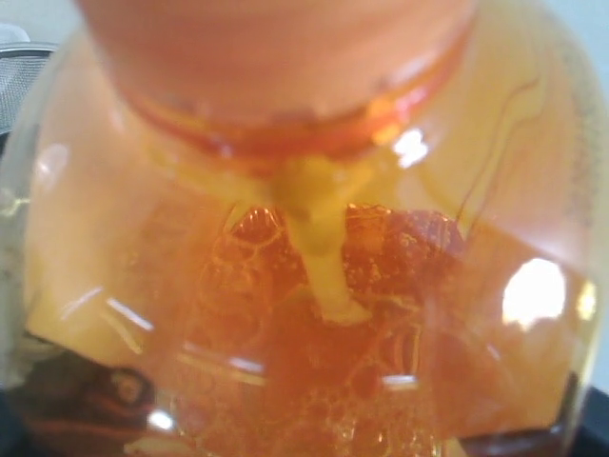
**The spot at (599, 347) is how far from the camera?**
~0.218 meters

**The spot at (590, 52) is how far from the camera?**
~0.306 meters

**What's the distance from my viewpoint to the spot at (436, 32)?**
~0.337 meters

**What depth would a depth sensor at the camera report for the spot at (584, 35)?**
~0.313 meters

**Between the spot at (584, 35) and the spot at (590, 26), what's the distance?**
~0.011 meters

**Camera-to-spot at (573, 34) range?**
~0.313 meters

